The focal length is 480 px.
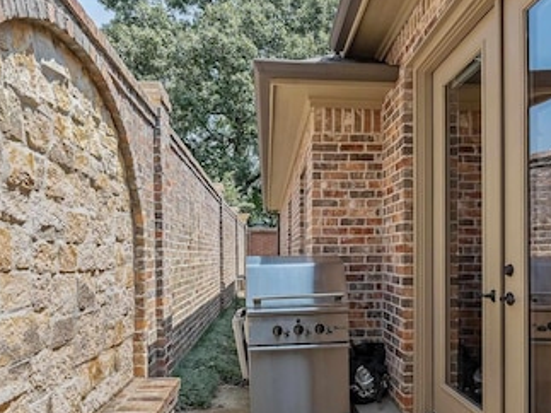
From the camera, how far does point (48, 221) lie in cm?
221

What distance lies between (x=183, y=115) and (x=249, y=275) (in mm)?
13544

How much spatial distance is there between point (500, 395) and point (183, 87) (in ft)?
49.1

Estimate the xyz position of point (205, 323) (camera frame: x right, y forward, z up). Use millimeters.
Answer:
(-1063, 7305, -1819)

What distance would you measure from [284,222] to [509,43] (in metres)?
10.4

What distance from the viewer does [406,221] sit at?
3.39 metres

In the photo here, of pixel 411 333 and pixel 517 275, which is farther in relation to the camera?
pixel 411 333

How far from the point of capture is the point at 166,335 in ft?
13.4

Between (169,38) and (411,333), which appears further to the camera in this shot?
(169,38)

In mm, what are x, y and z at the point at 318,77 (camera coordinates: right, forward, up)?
(345, 3836, 993)

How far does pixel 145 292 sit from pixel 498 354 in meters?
2.42

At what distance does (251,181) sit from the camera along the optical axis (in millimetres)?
17845

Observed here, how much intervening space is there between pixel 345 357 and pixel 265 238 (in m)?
14.0

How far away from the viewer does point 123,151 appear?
3.29m

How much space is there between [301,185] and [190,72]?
10.9 m

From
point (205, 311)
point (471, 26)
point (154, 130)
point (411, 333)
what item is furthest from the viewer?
point (205, 311)

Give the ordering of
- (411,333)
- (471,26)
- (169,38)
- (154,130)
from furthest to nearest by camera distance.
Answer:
(169,38) → (154,130) → (411,333) → (471,26)

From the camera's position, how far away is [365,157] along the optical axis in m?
4.13

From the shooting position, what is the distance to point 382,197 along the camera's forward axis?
4041 millimetres

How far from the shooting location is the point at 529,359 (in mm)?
2081

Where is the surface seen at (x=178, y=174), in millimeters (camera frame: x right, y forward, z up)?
(-1093, 5573, 338)

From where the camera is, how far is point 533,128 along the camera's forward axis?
218 centimetres

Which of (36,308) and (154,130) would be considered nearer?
(36,308)
